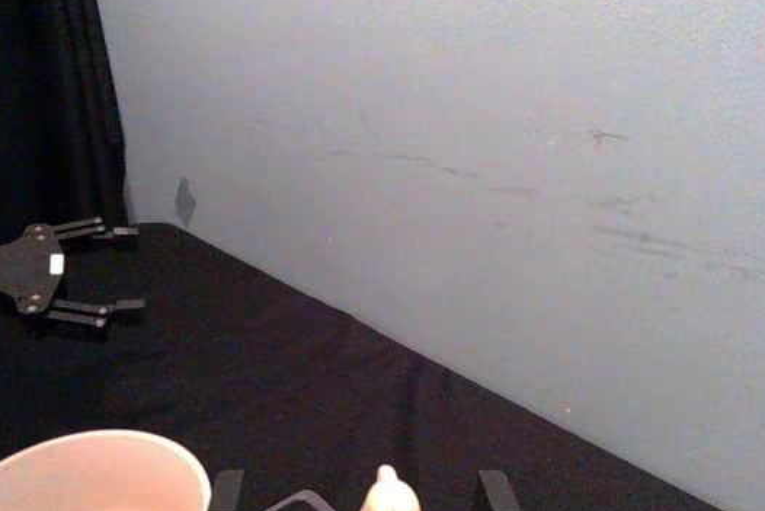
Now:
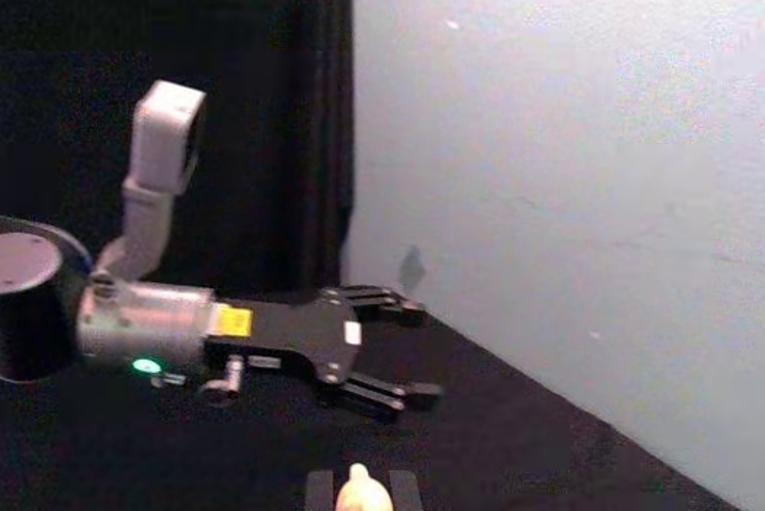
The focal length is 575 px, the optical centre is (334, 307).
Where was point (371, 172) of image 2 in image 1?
[132, 108]
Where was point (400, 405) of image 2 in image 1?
[102, 323]
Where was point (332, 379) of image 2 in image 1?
[31, 309]
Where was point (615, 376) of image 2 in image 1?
[350, 272]
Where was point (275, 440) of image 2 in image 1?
[35, 384]
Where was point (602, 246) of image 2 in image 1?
[323, 158]
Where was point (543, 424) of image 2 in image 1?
[293, 325]
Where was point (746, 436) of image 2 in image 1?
[438, 303]
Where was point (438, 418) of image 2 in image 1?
[199, 336]
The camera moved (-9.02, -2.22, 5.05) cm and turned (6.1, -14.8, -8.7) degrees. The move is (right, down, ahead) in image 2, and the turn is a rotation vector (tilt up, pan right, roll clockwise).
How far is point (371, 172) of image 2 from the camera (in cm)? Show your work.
Match in image 1: (132, 108)
Lens distortion: small
Without the rotation = (132, 108) rotated by (-6.1, 14.8, 8.7) degrees = (316, 167)
Shift in x = 316 - 371 = -55 px
Pixels from centre = 316 - 334 = -18 px
Depth = (focal length * move right - pixels from centre * move ahead) / shift = (575 * (-9.02) - (-18) * 5.05) / (-55) = (-5186.5 - (-90.9)) / (-55) = -5095.6 / (-55) = 92.6 cm
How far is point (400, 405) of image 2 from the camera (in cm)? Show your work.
Match in image 1: (102, 323)
Lens distortion: small
Without the rotation = (102, 323) rotated by (-6.1, 14.8, 8.7) degrees = (256, 359)
Shift in x = 256 - 400 = -144 px
Pixels from centre = 256 - 334 = -78 px
Depth = (focal length * move right - pixels from centre * move ahead) / shift = (575 * (-9.02) - (-78) * 5.05) / (-144) = (-5186.5 - (-393.9)) / (-144) = -4792.6 / (-144) = 33.3 cm
